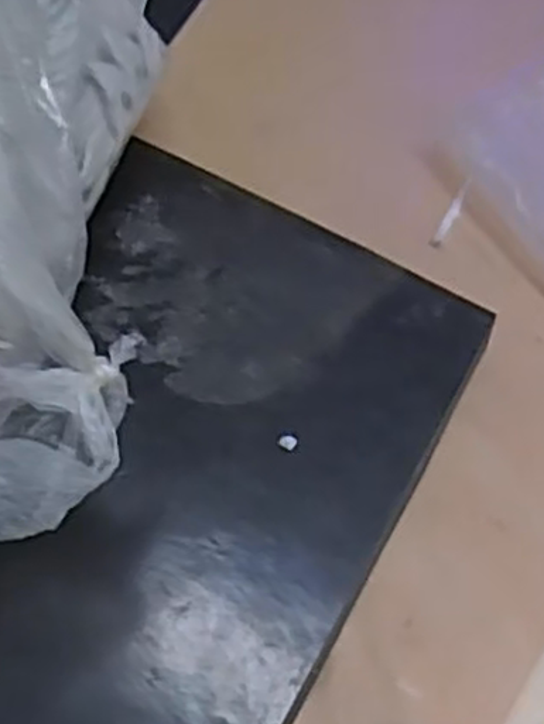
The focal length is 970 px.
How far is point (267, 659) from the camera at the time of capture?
0.303 metres

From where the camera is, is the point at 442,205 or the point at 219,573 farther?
the point at 442,205

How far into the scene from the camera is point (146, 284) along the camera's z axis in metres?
0.373

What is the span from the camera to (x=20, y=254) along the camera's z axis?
0.244 m

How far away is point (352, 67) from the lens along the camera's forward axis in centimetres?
45.6

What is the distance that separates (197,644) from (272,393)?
0.096 metres

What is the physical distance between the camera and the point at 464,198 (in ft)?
1.394

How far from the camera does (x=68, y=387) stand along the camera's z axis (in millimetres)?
255

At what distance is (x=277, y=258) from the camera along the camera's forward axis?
381 millimetres

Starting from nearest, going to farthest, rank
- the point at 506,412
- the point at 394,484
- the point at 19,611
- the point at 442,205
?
the point at 19,611, the point at 394,484, the point at 506,412, the point at 442,205

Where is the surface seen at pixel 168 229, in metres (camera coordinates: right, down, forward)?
(-0.040, -0.051, 0.385)

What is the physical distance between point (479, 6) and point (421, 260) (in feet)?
0.465

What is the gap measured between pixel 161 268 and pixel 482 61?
188 mm

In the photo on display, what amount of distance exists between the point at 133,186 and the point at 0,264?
161 mm

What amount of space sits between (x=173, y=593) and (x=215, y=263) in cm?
13.1

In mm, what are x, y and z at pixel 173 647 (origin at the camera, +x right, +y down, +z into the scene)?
(-32, 92, 305)

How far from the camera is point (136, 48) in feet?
1.212

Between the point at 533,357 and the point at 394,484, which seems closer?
the point at 394,484

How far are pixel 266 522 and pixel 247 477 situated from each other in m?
0.018

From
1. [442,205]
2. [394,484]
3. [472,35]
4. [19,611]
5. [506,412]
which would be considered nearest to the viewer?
[19,611]

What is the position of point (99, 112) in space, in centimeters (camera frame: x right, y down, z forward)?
(-6.0, -8.5, 34.9)

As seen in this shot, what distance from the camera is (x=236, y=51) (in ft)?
1.504

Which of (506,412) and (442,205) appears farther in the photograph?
(442,205)
